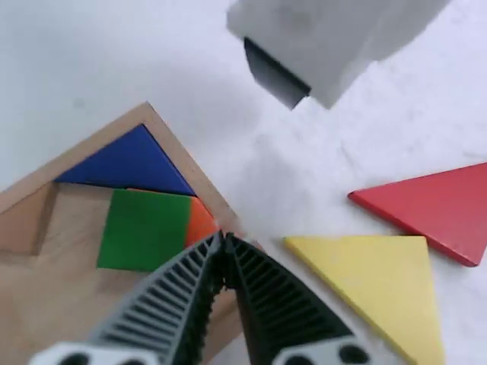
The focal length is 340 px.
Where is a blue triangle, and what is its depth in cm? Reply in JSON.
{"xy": [125, 160], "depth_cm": 17.1}
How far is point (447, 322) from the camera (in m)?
0.16
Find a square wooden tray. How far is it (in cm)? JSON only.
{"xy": [168, 145], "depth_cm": 17.5}
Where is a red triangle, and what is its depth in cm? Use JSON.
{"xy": [434, 210], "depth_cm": 17.2}
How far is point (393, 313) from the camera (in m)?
0.16
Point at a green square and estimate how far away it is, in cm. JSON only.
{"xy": [145, 228], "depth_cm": 15.2}
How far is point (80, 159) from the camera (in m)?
0.17
